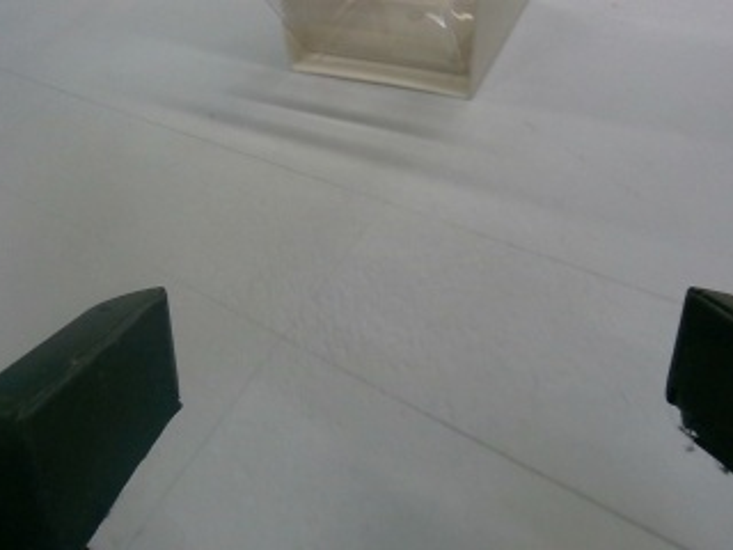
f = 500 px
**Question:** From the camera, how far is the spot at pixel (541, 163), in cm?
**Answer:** 27 cm.

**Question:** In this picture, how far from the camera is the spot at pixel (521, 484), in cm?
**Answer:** 18 cm.

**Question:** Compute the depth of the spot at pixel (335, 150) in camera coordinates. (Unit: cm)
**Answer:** 30 cm.

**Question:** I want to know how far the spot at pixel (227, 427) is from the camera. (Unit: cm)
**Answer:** 21 cm.

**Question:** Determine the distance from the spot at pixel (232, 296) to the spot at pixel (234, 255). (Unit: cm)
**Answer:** 3 cm.

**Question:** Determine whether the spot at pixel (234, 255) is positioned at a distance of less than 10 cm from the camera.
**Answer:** No.

